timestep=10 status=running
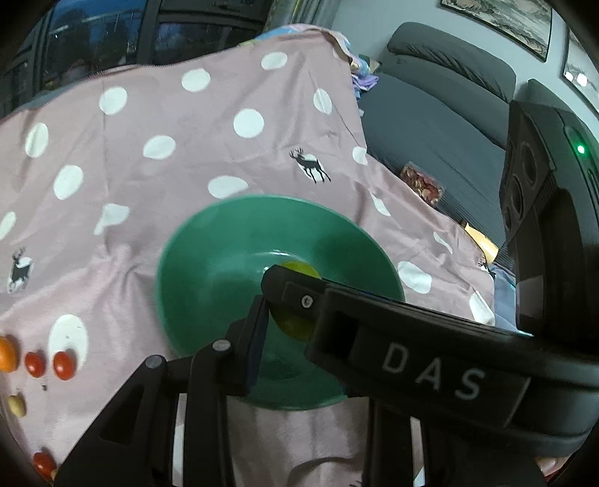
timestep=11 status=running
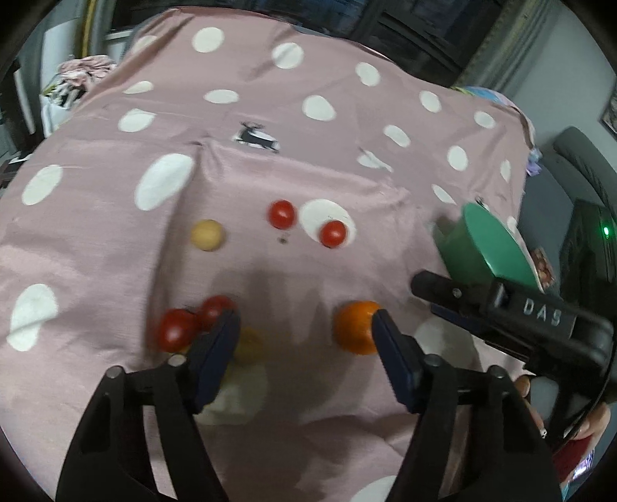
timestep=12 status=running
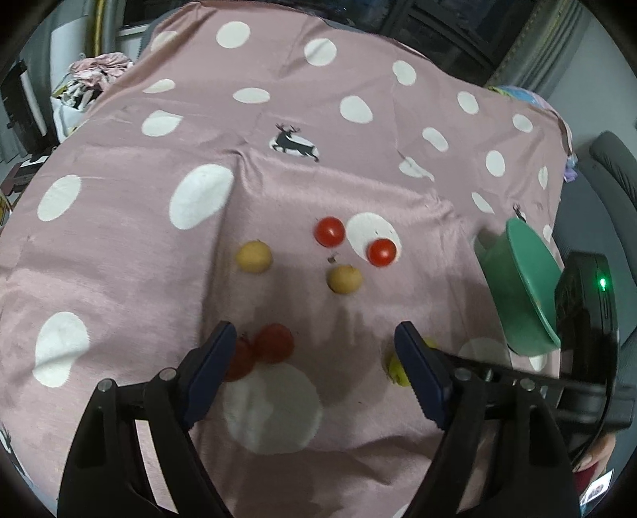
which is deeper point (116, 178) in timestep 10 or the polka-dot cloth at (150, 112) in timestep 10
the polka-dot cloth at (150, 112) in timestep 10
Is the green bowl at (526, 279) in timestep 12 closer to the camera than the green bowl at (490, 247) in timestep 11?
yes
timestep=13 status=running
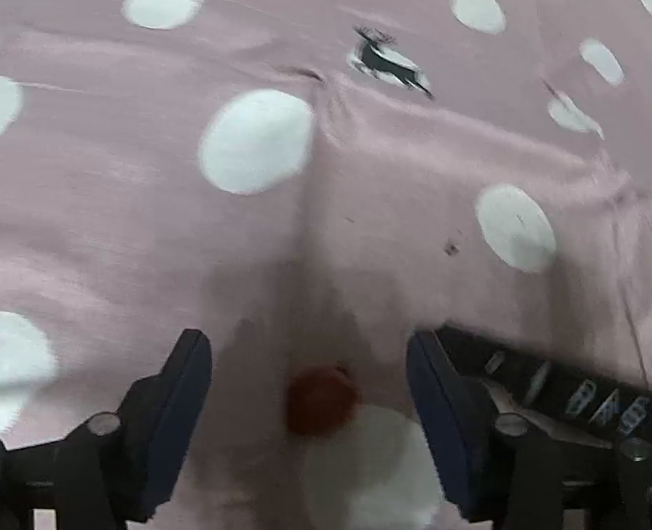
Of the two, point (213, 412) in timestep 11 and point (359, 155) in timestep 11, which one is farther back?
point (359, 155) in timestep 11
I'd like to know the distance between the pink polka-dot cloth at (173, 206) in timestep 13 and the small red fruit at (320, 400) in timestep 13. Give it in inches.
4.8 in
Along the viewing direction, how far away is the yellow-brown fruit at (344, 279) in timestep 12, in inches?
7.6 in
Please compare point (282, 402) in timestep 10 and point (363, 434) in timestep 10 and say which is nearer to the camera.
point (282, 402) in timestep 10
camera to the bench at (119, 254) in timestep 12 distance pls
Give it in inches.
6.0 in
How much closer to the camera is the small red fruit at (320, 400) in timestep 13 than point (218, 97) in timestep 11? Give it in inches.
7.7 in
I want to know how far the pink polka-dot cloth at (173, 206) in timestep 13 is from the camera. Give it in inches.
8.4 in
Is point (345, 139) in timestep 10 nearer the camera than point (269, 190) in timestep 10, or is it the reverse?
point (269, 190) in timestep 10
